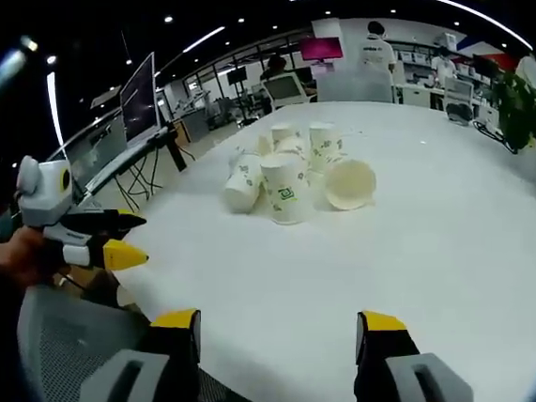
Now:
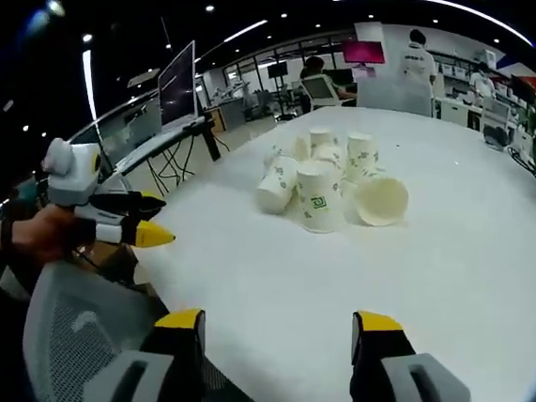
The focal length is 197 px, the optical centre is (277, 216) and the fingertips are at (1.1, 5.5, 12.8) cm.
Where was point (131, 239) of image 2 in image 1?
[100, 261]
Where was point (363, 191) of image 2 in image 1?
[330, 178]
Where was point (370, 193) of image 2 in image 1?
[337, 180]
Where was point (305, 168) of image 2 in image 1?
[268, 162]
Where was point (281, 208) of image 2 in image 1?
[249, 206]
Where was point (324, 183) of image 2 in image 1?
[289, 174]
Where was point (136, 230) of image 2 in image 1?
[103, 250]
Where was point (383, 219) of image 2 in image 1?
[352, 202]
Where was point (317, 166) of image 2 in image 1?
[280, 158]
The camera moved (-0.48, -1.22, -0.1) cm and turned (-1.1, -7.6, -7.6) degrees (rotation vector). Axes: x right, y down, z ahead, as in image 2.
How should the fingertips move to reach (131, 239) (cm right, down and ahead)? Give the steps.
In image 1: (100, 261)
Lens distortion: too large to triangulate
Depth ≈ 17.9 cm
Right of the camera ≈ -16.6 cm
Down from the camera ≈ 2.6 cm
Offset = (right, down, depth) − fingertips = (-16.6, 2.6, 17.9) − (1.1, 5.5, 12.8) = (-17.7, -2.9, 5.1) cm
If I closed now, would that point be between the fingertips? no
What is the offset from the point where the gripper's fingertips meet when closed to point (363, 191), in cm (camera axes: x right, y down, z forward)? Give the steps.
In image 1: (330, 178)
Lens distortion: too large to triangulate
Depth ≈ 23.5 cm
Right of the camera ≈ 11.1 cm
Down from the camera ≈ -3.3 cm
Offset = (right, down, depth) − fingertips = (11.1, -3.3, 23.5) − (1.1, 5.5, 12.8) = (10.0, -8.8, 10.7) cm
If I closed now, would that point be between the fingertips? no
